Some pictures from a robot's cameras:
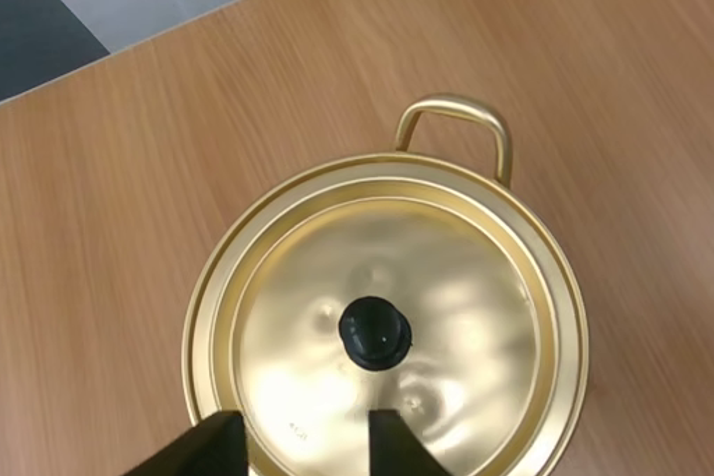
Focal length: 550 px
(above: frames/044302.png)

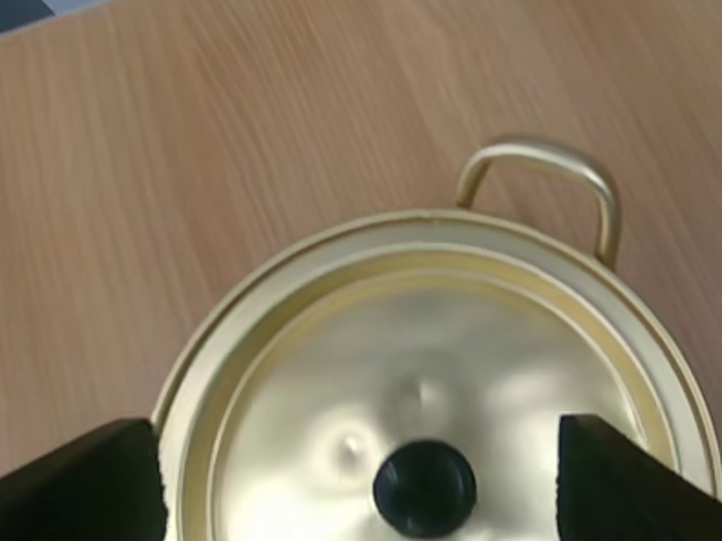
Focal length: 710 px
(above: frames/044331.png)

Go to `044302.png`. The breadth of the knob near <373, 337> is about 3 cm.
